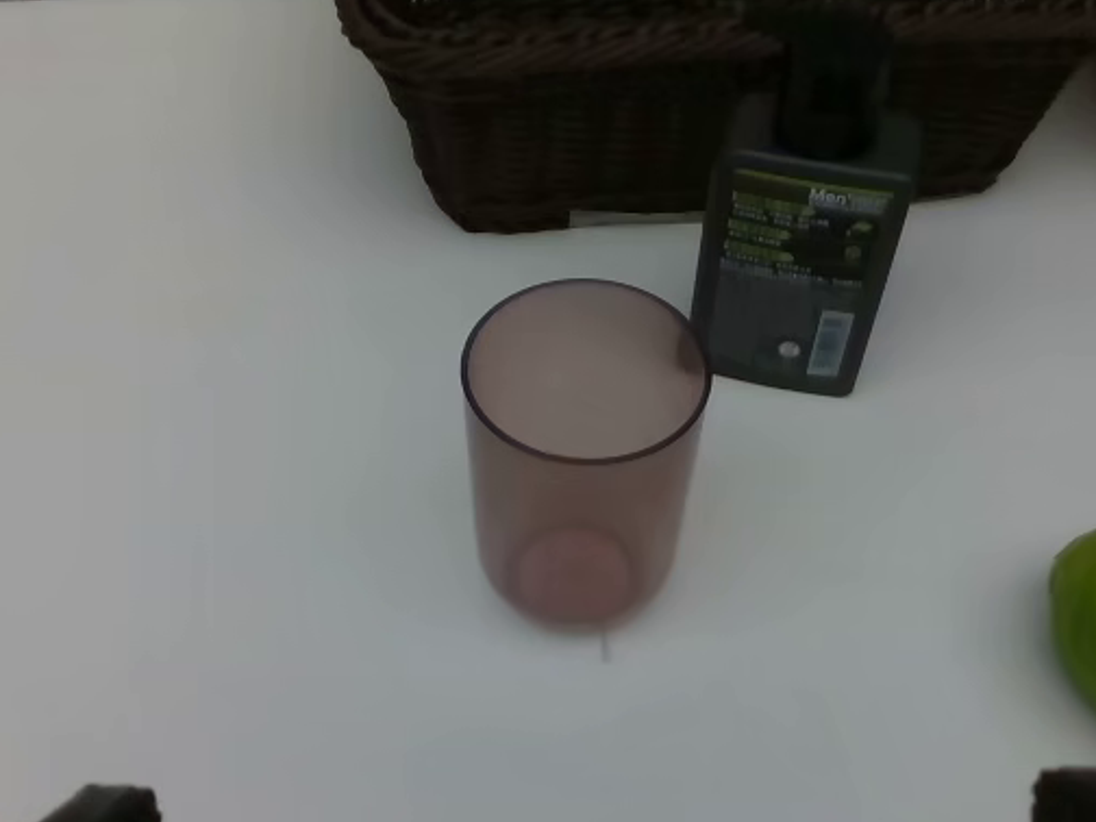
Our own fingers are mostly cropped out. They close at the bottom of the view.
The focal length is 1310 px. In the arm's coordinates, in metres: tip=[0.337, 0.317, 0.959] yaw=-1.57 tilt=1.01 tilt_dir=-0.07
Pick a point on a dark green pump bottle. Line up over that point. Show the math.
Dark green pump bottle: at (807, 229)
Spot straight below the gripper: below the picture
Gap right in the picture ≈ 0.097 m
Gap up in the picture ≈ 0.264 m
Picture right, in the arm's axes = (cos(yaw), sin(yaw)) = (cos(-1.57), sin(-1.57)) = (0.001, -1.000)
Picture up, in the arm's axes = (-sin(yaw), cos(yaw)) = (1.000, 0.001)
Move = gap right * picture right + gap up * picture up = 0.097 * (0.001, -1.000) + 0.264 * (1.000, 0.001) = (0.264, -0.097) m
Goal = tip + move = (0.337, 0.317) + (0.264, -0.097) = (0.601, 0.220) m
Distance to move = sqrt(0.264^2 + (-0.097)^2) = 0.281 m
Lined up to begin with (within 0.02 m)? 0.281 >= 0.02, so no
